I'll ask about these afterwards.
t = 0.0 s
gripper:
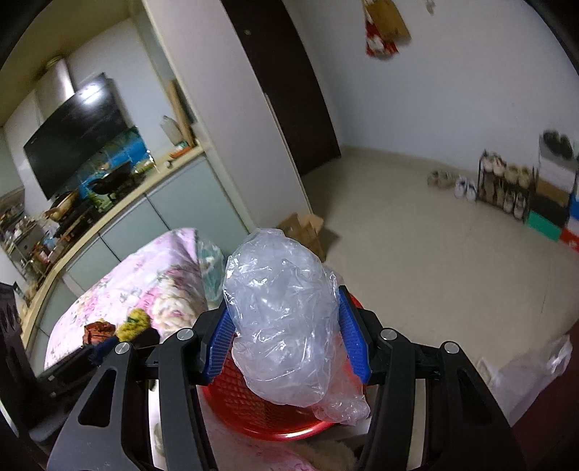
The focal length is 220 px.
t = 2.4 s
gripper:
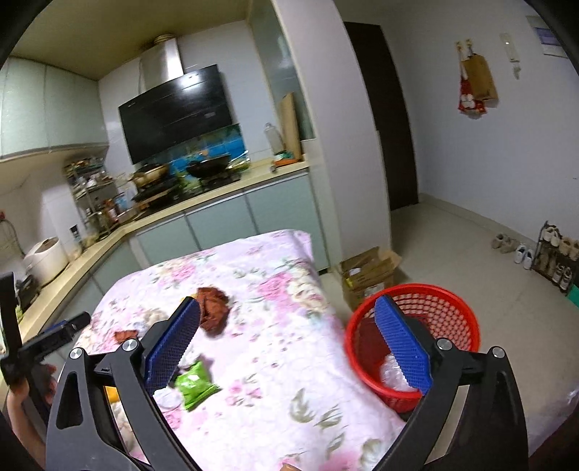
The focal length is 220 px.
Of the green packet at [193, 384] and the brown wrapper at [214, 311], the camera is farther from the brown wrapper.
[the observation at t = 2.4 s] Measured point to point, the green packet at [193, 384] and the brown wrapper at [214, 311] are 5 in apart.
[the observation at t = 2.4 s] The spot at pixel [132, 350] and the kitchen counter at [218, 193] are 47 in apart.
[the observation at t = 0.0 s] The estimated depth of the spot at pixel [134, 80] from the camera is 40 in.
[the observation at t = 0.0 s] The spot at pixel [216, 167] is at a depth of 40 in.
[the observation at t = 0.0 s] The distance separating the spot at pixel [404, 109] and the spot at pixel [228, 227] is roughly 62 in.
